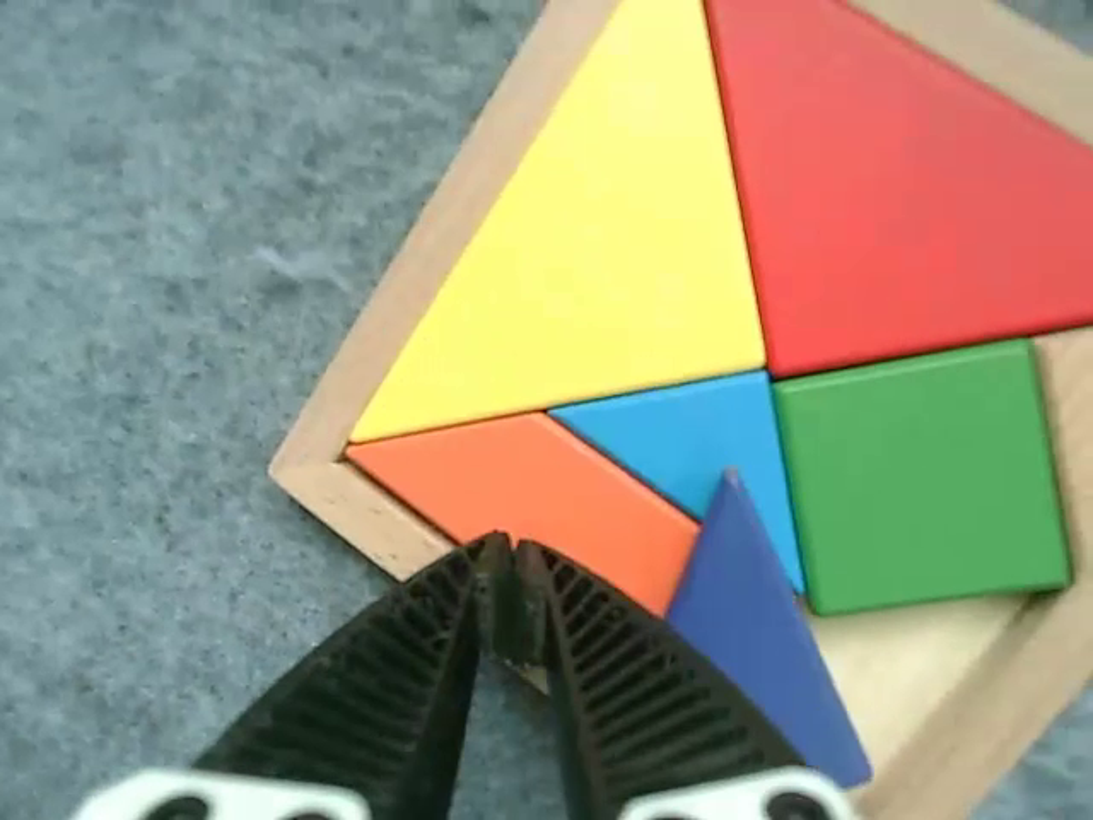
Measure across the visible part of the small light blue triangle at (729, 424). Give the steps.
Real size: about 2.4 cm
Edges: (674, 503), (766, 374)
Size in the image = sqrt((766 - 674)^2 + (503 - 374)^2) = 158 px
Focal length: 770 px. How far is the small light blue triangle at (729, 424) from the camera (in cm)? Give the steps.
Distance = focal length * real size / size in the image = 770 * 2.4 / 158 = 11.7 cm
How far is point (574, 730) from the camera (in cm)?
8.7
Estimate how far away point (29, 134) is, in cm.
14.8
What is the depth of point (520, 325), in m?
0.121
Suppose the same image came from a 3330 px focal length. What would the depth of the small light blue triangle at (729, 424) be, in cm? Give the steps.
Distance = focal length * real size / size in the image = 3330 * 2.4 / 158 = 50.6 cm
